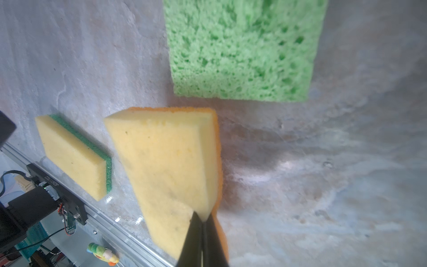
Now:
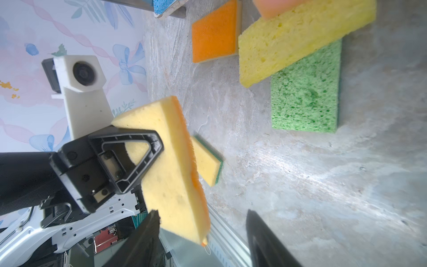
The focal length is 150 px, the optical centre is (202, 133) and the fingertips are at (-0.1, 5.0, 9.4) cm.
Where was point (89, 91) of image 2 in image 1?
out of view
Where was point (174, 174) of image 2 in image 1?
out of view
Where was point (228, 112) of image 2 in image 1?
[96, 64]
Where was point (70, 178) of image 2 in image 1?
out of view
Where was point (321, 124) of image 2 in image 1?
[278, 80]
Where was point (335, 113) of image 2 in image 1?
[315, 46]
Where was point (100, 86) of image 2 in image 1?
out of view
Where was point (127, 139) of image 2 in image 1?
out of view
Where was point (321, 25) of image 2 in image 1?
out of view
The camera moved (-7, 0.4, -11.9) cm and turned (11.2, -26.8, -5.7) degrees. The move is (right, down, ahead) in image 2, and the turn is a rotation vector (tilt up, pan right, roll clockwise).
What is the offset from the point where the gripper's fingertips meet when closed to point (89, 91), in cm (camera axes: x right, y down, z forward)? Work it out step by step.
Same point in image 1: out of view, so can't triangulate
Depth ~ 16.1 cm
Right of the camera ~ -12.1 cm
Down from the camera ~ -4.2 cm
From the fingertips = (right, down, depth) - fingertips = (-12.1, -4.2, 16.1) - (-0.1, 5.0, 9.4) = (-12.0, -9.2, 6.7) cm
If I closed now, would that point be between the fingertips? no
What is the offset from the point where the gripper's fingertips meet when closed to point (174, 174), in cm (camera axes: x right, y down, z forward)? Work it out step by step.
Same point in image 1: out of view, so can't triangulate
Depth ~ 12.5 cm
Right of the camera ~ -2.3 cm
Down from the camera ~ 3.2 cm
From the fingertips = (right, down, depth) - fingertips = (-2.3, 3.2, 12.5) - (-0.1, 5.0, 9.4) = (-2.2, -1.8, 3.1) cm
If I closed now, would that point be between the fingertips? no
